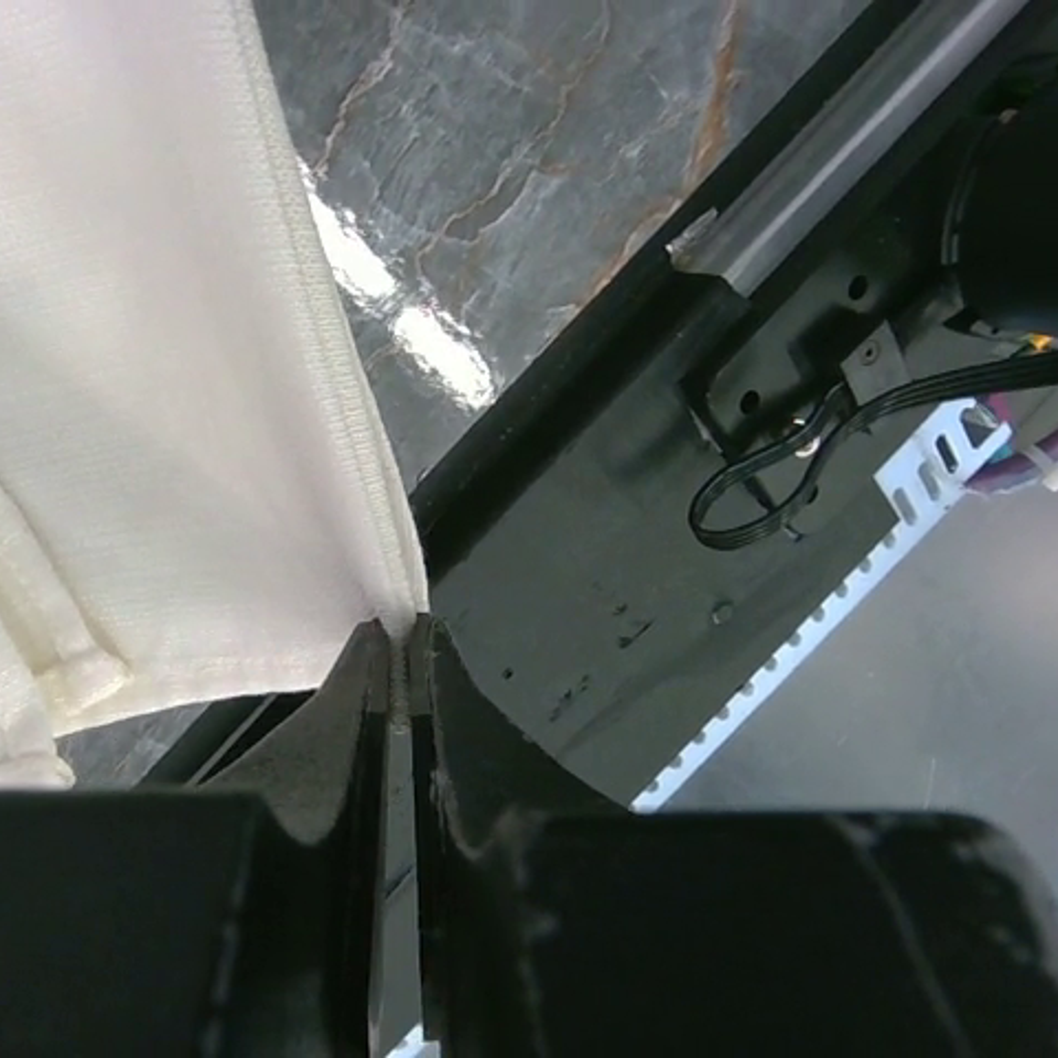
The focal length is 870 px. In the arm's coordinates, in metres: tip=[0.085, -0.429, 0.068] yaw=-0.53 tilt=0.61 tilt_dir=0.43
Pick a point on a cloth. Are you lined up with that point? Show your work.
Cloth: pixel (42, 474)
Spot straight below the gripper: (374, 606)
Offset right in the picture ≈ -0.054 m
Offset up in the picture ≈ 0.021 m
Picture right, in the arm's axes = (cos(yaw), sin(yaw)) = (cos(-0.53), sin(-0.53)) = (0.863, -0.506)
Picture up, in the arm's axes = (-sin(yaw), cos(yaw)) = (0.506, 0.863)
Move = offset right × picture right + offset up × picture up = -0.054 × (0.863, -0.506) + 0.021 × (0.506, 0.863) = (-0.036, 0.045) m
Goal = tip + move = (0.085, -0.429) + (-0.036, 0.045) = (0.049, -0.384) m
Length of the move = √((-0.036)² + 0.045²) = 0.058 m
Lined up (within 0.02 m)? 0.058 ≥ 0.02, so no
